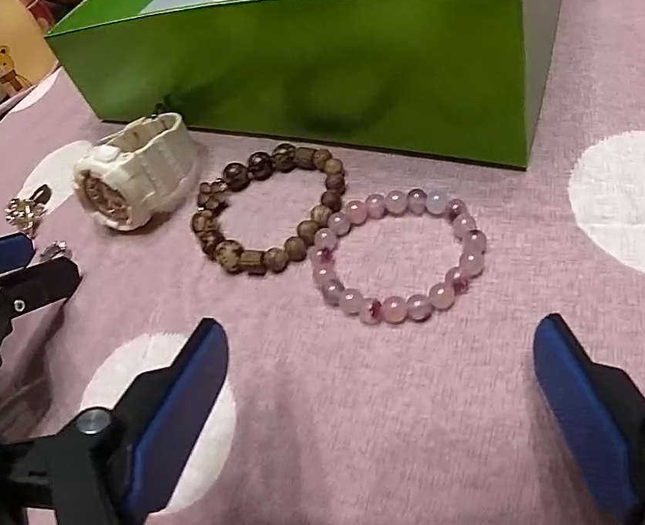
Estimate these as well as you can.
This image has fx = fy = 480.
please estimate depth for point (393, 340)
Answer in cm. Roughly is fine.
15
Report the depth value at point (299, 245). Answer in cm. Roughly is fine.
17
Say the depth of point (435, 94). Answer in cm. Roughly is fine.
15
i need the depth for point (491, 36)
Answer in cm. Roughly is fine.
12
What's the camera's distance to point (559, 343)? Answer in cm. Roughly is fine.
10
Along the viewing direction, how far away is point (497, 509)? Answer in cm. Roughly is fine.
11
